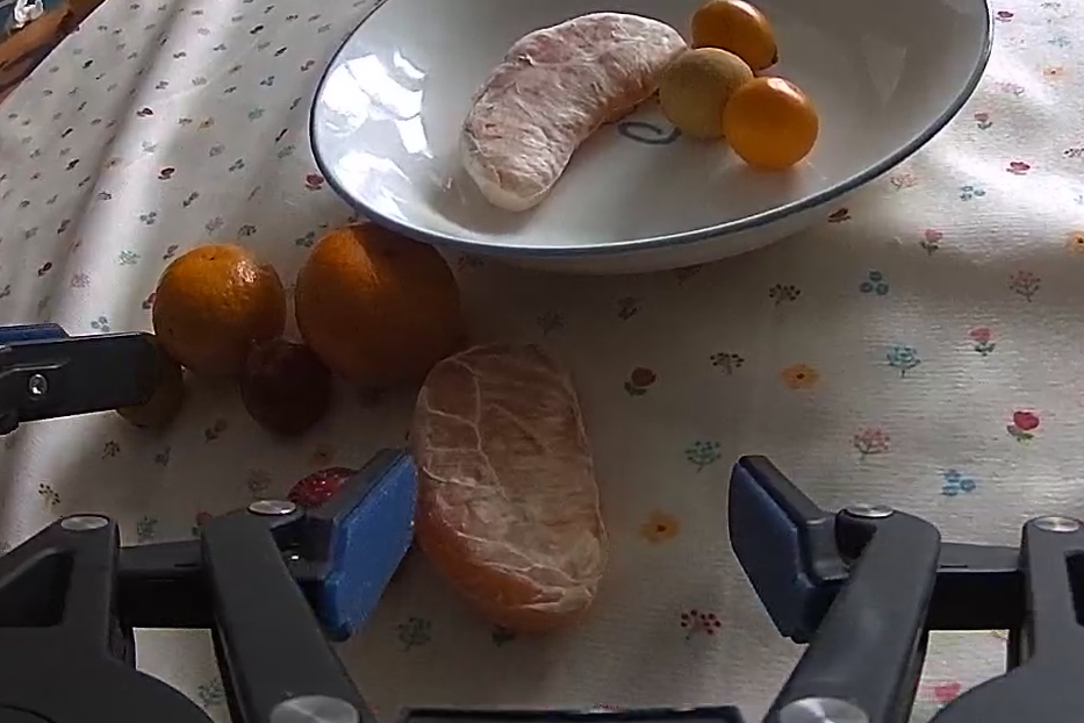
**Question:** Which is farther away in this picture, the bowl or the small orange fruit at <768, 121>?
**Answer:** bowl

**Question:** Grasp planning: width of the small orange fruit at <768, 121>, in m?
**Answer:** 0.026

